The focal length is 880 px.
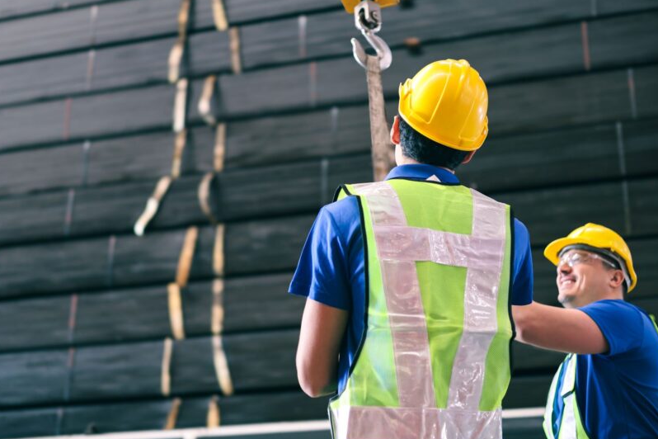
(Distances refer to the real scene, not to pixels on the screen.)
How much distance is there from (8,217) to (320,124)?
247 cm

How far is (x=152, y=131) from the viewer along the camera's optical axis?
6623mm

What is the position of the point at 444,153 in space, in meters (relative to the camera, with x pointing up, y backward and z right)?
(0.14, -1.91, 0.25)

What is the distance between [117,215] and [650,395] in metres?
4.57

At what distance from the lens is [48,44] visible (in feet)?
23.3

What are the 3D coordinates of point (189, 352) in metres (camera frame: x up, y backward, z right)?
(-0.89, -5.88, -0.93)

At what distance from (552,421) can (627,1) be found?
374 centimetres

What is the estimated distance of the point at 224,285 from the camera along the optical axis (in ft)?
19.6

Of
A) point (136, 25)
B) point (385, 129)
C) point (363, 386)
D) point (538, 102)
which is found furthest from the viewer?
point (136, 25)

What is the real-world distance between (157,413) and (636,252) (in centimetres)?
321

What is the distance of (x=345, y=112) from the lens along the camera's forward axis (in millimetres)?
6133

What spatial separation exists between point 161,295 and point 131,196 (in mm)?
801

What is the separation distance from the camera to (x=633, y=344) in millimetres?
2386

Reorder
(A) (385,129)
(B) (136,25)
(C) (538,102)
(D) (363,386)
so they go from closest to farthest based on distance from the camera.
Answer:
1. (D) (363,386)
2. (A) (385,129)
3. (C) (538,102)
4. (B) (136,25)

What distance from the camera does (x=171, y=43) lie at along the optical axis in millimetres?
6787

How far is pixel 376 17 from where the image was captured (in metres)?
2.66

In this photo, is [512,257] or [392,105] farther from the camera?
[392,105]

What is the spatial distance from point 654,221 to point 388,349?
13.4ft

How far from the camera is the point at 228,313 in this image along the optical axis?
5919mm

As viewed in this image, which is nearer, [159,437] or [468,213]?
[468,213]

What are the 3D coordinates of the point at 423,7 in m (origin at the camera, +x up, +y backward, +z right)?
(1.50, -6.22, 0.67)

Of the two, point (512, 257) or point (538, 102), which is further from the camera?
point (538, 102)

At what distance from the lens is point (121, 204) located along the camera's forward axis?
6.40 m
